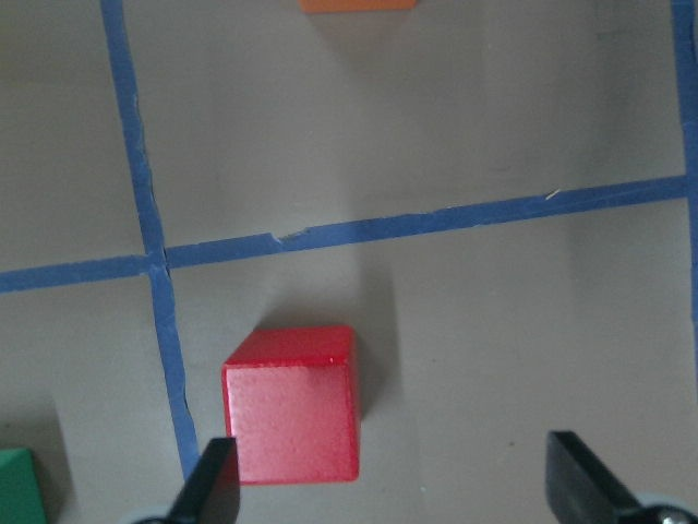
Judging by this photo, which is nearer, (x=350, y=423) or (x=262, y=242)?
(x=350, y=423)

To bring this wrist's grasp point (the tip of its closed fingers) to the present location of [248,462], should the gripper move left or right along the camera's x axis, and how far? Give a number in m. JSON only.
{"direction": "left", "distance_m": 0.051}

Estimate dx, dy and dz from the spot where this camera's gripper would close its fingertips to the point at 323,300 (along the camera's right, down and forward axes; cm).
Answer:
(-2.5, -4.0, 7.4)

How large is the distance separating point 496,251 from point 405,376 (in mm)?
71

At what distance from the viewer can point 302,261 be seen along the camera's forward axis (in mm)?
232

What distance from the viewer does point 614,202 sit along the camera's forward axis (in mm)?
224

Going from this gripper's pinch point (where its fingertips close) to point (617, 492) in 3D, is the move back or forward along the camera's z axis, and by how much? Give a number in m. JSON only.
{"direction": "back", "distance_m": 0.049}

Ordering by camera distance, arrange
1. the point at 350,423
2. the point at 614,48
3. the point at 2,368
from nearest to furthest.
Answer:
the point at 350,423 < the point at 614,48 < the point at 2,368

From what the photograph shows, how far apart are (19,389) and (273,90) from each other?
0.613 feet

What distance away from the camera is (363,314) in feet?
0.767

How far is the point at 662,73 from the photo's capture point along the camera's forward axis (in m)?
0.217

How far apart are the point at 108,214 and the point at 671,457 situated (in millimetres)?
285

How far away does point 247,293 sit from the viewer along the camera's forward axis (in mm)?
234

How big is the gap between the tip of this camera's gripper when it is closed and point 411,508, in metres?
0.106

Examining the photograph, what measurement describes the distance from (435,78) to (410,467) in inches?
7.07

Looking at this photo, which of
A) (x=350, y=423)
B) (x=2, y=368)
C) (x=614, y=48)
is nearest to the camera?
(x=350, y=423)

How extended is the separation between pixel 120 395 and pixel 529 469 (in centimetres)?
19.8

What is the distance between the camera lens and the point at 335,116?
223 millimetres

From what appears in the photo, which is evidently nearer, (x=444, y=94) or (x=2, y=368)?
(x=444, y=94)

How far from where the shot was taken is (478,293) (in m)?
0.231

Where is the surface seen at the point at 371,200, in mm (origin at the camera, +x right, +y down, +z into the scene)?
(9, -28, 227)

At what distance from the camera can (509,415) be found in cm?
23.7

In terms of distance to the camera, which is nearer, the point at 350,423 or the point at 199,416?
the point at 350,423

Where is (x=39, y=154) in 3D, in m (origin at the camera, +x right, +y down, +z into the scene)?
(-0.141, -0.049, 0.229)

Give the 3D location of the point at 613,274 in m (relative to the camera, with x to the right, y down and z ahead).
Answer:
(0.118, 0.006, 0.228)

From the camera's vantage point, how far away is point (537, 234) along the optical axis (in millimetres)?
227

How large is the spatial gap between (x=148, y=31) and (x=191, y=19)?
2.0 centimetres
